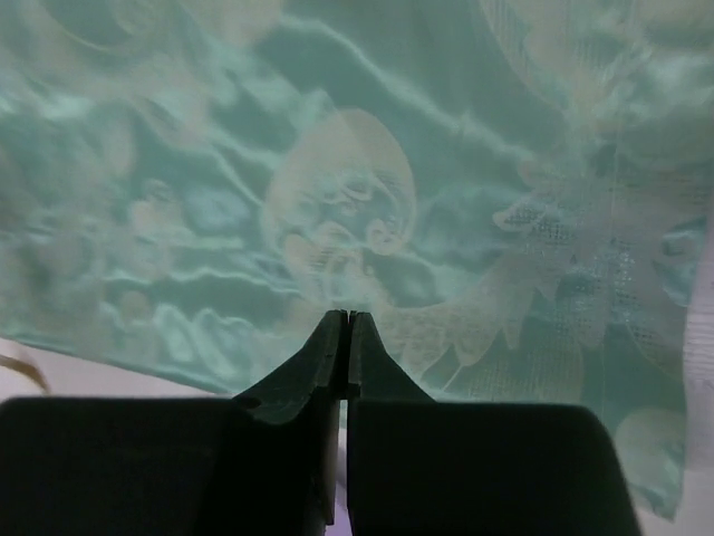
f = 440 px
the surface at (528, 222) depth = 18.1 cm
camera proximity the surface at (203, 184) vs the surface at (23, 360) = the surface at (203, 184)
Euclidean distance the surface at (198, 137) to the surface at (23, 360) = 35.0 cm
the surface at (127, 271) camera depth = 29.7 cm
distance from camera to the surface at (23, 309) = 38.2 cm
